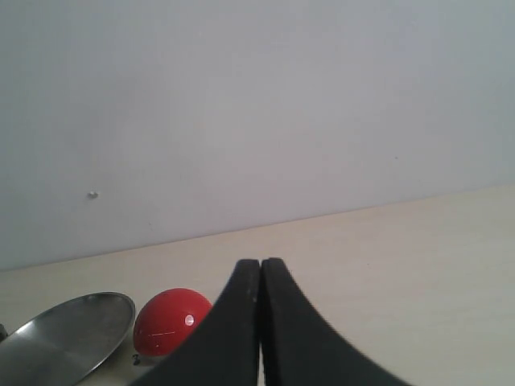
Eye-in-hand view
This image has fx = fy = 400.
Q1. What's the left-right and up-down distance between where the gripper is pointing and the button at 170,322?
(a) 3.4 inches left, then 8.2 inches down (b) 3.4 inches right, then 8.2 inches up (c) 3.4 inches right, then 8.2 inches down (d) 3.4 inches left, then 8.2 inches up
A1. (a)

Q2. How much more forward travel do the fingers need to be level with the button at 170,322?
(a) 9.1 inches (b) 14.4 inches
A2. (a)

